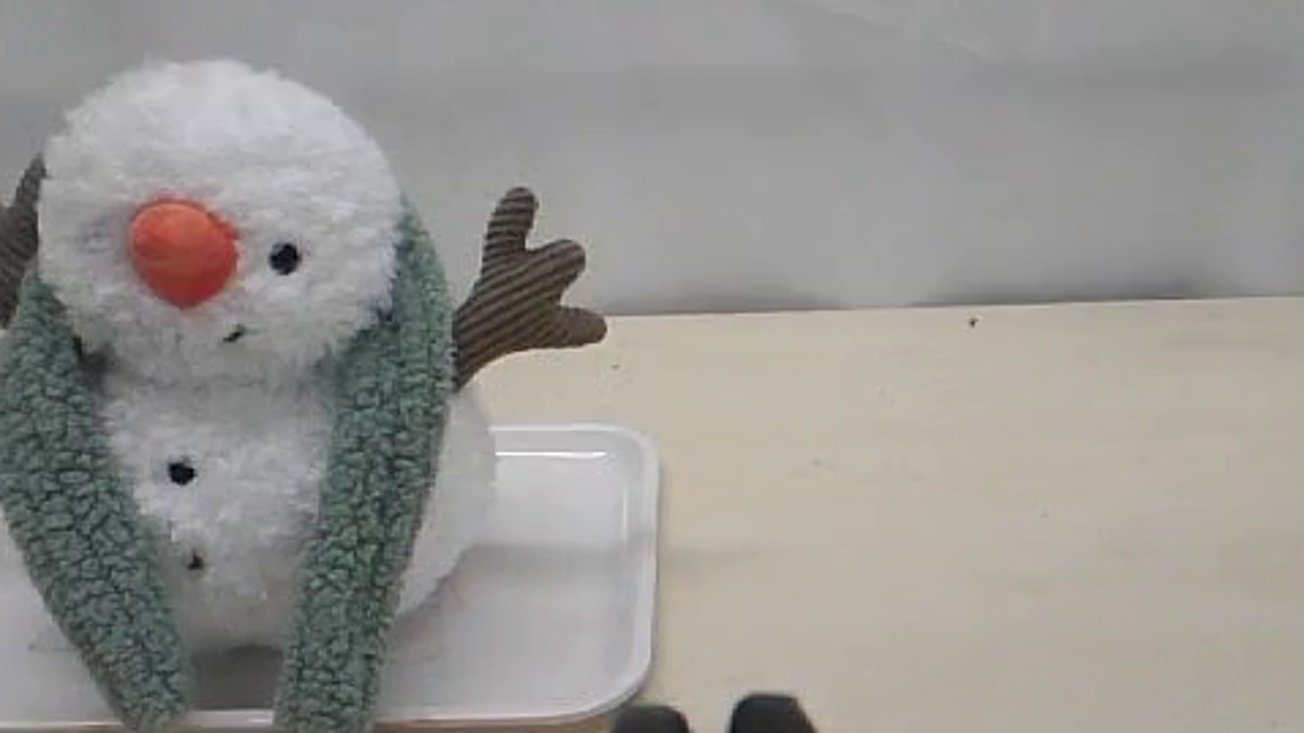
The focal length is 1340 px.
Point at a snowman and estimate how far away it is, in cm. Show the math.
Pixel: (243, 456)
Endpoints: (63, 631), (359, 126)
Span in pixels = sqrt((359 - 63)^2 + (631 - 126)^2) = 585 px
True span: about 17.0 cm
Distance = focal length * true span / span in pixels = 1340 * 17.0 / 585 = 38.9 cm
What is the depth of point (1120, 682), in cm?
44.0
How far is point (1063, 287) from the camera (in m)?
0.71
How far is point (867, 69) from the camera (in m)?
0.65
